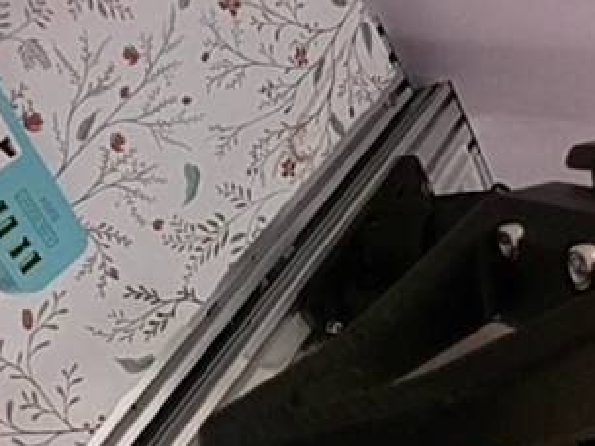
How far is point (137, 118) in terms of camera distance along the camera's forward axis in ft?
1.319

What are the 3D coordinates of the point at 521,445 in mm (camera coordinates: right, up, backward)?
(29, -28, -79)

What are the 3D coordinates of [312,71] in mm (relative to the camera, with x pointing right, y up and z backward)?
(11, 121, -522)

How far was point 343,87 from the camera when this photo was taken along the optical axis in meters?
0.548

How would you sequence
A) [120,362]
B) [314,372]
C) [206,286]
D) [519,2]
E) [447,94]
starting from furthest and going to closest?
[447,94] → [519,2] → [206,286] → [120,362] → [314,372]

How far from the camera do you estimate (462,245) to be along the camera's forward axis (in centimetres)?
11.7

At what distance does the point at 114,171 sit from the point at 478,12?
0.378 m

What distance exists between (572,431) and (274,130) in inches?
16.71

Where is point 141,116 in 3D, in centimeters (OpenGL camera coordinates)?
(-9.7, 6.7, -40.5)

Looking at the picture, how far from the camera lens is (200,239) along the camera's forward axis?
431mm

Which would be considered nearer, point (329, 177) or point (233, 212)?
point (233, 212)

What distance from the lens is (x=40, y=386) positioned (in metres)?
0.342

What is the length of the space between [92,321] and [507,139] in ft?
1.551

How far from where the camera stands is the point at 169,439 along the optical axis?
401 millimetres

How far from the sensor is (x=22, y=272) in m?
0.311

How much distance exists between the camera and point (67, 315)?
1.179ft

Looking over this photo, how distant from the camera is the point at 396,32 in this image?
2.128ft

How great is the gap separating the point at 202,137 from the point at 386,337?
35.0 cm

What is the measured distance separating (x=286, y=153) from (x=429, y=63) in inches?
9.49

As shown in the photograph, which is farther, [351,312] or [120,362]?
[351,312]

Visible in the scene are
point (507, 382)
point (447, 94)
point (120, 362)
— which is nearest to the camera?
point (507, 382)

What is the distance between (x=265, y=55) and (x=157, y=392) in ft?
0.828

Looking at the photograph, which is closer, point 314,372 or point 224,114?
point 314,372
